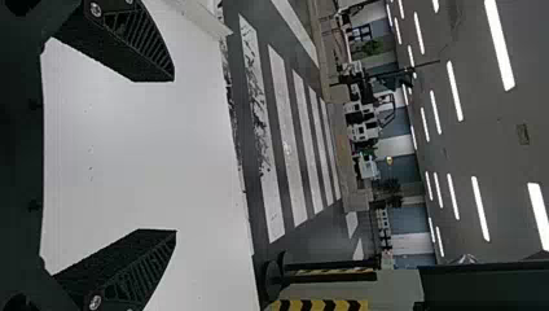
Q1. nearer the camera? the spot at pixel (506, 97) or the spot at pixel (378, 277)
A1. The spot at pixel (378, 277)

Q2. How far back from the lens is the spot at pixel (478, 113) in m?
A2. 4.68 metres

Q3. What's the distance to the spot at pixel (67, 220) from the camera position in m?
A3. 0.33 metres

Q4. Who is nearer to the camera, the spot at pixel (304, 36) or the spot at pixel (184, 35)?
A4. The spot at pixel (184, 35)

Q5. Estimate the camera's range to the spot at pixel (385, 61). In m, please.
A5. 13.23 metres

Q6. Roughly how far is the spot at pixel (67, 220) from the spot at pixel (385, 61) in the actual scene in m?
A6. 14.63 metres

